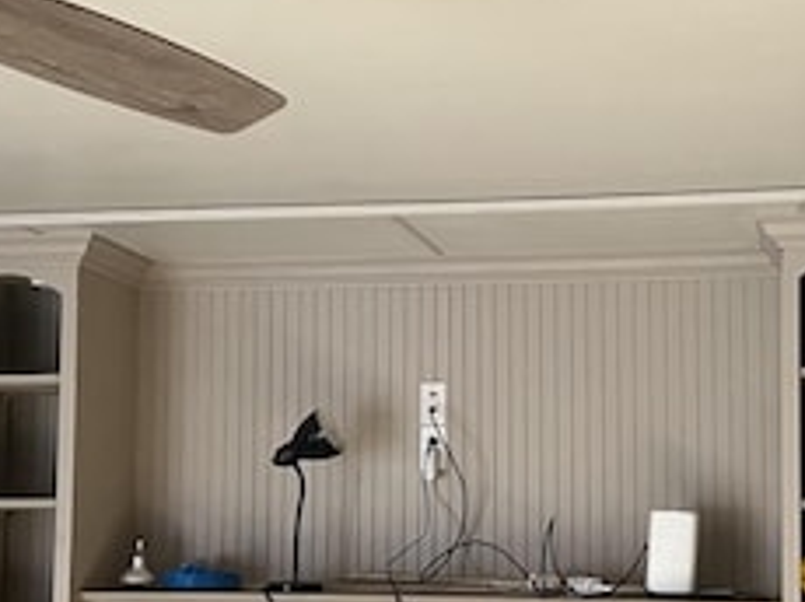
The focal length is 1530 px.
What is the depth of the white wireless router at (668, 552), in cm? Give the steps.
Endpoints: (673, 509), (669, 596)
Actual size ~ 22.7 cm
Size in the image = sqrt((673 - 669)**2 + (596 - 509)**2) = 87 px
Depth = focal length * actual size / size in the image = 1530 * 22.7 / 87 = 399.2 cm
